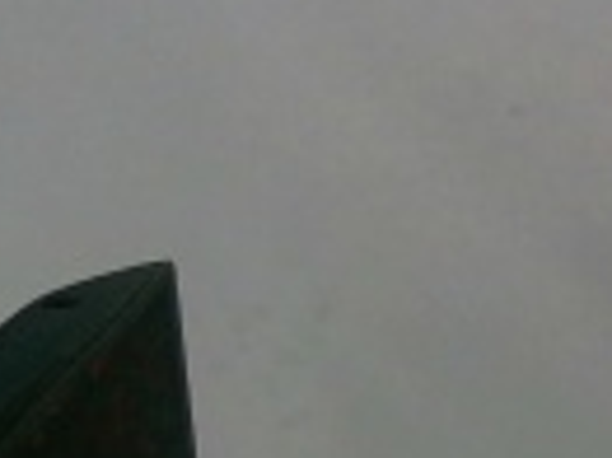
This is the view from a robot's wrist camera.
Input: How far away does the surface at (334, 292) sit from the point where this was shot?
Output: about 21 centimeters
Input: Tell me: the surface at (30, 254) or the surface at (404, 179), which is nearer the camera?
Output: the surface at (404, 179)
Input: Figure out whether the surface at (123, 432) or the surface at (91, 264) is nearer the camera.
Output: the surface at (123, 432)
Input: Work out how far the surface at (175, 67) is from the camera's viewpoint.
Output: about 23 centimeters
Input: How far into the scene is the surface at (422, 165), counting from the camera?
Output: about 21 centimeters
Input: Measure the straight-line distance from the surface at (91, 264) to the surface at (422, 165).
Output: about 8 centimeters
